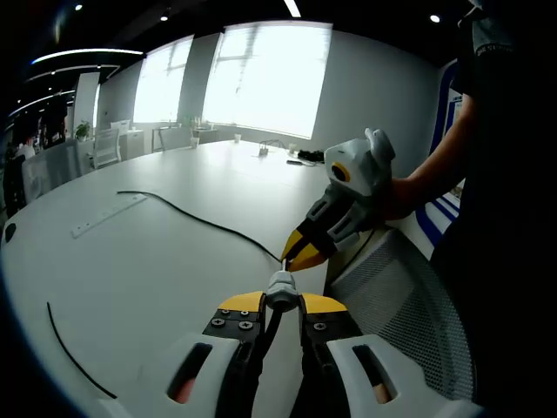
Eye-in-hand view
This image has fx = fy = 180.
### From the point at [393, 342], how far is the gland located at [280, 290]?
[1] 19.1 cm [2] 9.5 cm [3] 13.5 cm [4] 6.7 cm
1

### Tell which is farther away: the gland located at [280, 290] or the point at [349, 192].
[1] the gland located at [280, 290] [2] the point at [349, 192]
2

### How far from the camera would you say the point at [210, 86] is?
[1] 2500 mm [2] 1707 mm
1

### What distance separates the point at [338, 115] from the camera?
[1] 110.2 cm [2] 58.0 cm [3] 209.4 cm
3

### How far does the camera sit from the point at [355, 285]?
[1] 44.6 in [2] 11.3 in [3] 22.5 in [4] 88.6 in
2

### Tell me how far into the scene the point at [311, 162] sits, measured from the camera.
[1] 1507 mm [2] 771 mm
1

